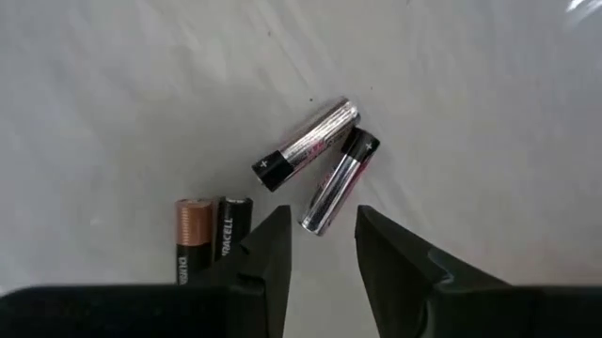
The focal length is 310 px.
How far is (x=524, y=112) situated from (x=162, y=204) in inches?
7.37

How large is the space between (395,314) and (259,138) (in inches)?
3.41

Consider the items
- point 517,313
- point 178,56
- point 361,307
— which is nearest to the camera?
point 517,313

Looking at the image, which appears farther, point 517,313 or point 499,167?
point 499,167

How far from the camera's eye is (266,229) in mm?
83

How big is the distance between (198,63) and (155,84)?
19mm

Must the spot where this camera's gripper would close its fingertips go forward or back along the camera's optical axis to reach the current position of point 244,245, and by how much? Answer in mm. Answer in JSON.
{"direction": "back", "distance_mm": 36}

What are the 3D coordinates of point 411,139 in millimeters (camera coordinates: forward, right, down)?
(151, 55, -15)

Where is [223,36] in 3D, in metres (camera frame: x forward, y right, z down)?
(0.125, -0.031, -0.054)

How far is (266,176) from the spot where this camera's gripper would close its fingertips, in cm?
3.3

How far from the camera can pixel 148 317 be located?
0.121 feet

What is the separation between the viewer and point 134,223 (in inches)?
5.08

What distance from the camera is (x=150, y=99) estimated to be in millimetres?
123

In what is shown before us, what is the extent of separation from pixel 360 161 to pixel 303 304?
0.253ft

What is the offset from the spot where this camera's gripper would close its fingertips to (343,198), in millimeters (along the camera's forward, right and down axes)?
(27, 9, -6)

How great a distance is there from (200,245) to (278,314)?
2.38 inches

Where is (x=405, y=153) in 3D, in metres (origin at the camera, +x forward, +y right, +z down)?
(0.152, 0.053, -0.008)

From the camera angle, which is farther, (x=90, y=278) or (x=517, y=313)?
(x=90, y=278)

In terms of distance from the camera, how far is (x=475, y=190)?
16.4 cm

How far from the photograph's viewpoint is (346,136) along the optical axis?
0.455ft

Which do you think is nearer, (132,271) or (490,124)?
(132,271)

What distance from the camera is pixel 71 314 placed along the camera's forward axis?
0.120 feet

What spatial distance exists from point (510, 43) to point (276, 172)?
0.137 metres

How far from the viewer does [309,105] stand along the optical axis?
13.8cm

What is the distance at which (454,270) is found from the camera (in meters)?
0.063

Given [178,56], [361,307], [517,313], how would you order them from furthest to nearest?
[361,307] → [178,56] → [517,313]

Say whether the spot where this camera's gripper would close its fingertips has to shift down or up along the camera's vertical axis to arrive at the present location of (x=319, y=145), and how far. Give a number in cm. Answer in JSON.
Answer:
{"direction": "up", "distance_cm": 2.8}
